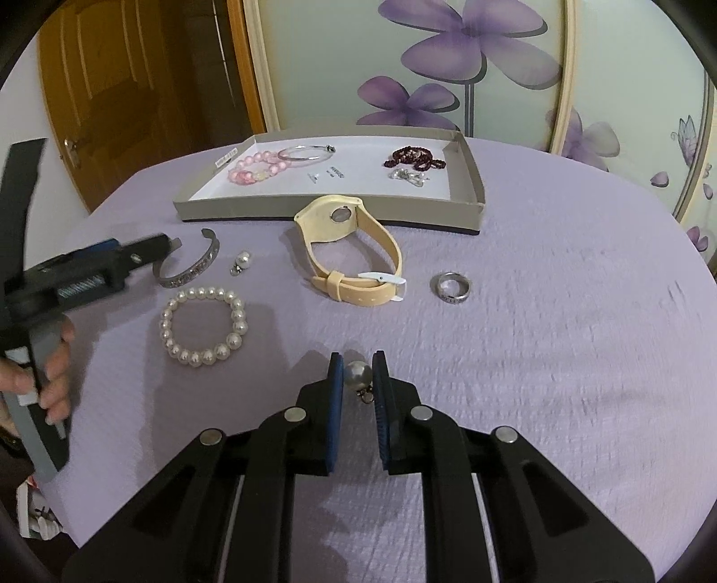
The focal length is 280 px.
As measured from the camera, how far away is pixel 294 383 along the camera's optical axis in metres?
0.134

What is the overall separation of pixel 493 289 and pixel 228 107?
2.499 meters

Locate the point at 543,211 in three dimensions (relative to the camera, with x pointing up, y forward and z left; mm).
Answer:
(78, 218, -182)

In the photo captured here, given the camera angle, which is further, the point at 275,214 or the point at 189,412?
the point at 275,214

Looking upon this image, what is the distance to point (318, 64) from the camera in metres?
0.535

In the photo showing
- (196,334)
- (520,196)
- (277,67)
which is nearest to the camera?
(196,334)

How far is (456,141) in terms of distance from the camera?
0.979ft

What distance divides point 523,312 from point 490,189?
0.501ft

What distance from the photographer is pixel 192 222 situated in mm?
247

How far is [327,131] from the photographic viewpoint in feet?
1.085

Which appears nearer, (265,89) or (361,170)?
(361,170)

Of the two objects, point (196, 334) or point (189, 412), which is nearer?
point (189, 412)

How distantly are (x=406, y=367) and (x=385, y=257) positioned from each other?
0.266 ft

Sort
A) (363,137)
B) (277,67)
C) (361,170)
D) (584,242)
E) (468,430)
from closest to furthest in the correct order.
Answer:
(468,430) → (584,242) → (361,170) → (363,137) → (277,67)

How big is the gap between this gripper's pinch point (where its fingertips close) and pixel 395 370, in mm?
19

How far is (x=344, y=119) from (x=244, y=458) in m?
0.793

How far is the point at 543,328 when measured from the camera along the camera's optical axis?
14.1cm

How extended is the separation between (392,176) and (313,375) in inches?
8.31

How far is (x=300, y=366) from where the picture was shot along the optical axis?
0.140m

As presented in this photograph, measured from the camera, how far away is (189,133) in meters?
1.351

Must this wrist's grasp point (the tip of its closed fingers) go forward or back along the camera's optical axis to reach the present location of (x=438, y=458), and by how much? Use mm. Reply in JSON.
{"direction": "back", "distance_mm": 74}

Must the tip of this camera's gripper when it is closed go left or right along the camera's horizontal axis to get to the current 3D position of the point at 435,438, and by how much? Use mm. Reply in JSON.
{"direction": "right", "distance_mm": 19}

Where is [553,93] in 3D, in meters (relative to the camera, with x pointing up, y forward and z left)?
(0.525, 0.448, -0.519)

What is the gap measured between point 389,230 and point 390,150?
0.551 feet

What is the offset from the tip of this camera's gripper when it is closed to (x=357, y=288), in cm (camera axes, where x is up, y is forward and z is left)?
(3.8, 2.0, 0.1)

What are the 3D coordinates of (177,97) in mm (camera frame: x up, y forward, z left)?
(1219, 1126, 1132)

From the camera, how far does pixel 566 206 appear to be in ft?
0.742
